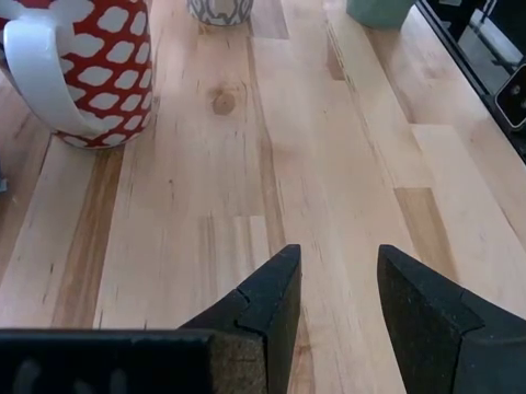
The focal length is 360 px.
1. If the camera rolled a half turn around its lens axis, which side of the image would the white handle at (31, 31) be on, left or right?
Right
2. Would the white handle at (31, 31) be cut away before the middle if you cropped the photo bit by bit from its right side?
No
